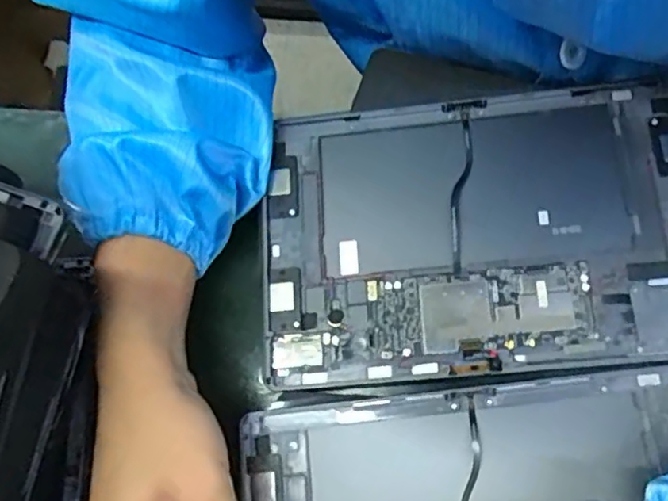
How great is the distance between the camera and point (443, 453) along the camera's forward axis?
0.319m

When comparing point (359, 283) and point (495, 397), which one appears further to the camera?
point (359, 283)

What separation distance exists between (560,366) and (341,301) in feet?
0.418

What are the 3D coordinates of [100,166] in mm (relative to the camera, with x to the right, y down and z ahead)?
(-121, -43, 328)

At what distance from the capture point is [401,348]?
1.103 feet

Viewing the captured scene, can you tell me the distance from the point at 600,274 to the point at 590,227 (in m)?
0.029

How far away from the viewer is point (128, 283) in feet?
1.032

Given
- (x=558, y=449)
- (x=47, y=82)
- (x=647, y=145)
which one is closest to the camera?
(x=558, y=449)

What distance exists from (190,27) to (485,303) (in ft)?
0.731

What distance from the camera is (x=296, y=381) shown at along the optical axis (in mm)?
343

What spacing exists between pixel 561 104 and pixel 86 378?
0.326 metres

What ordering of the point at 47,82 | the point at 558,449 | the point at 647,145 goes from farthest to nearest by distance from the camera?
1. the point at 47,82
2. the point at 647,145
3. the point at 558,449

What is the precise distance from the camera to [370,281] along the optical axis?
350 millimetres

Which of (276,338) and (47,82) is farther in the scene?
(47,82)

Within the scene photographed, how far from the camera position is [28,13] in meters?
1.159

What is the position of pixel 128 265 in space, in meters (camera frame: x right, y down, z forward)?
(-0.104, 0.008, 0.320)

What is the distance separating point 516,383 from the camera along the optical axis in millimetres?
317

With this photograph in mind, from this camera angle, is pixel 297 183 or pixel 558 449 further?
pixel 297 183

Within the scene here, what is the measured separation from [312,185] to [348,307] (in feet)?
0.263

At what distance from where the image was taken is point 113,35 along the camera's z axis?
348 millimetres

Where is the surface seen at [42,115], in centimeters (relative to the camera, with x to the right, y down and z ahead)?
(-20.4, -9.5, 45.0)

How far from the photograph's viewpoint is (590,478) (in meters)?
0.301

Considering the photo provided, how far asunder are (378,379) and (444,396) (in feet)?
0.126
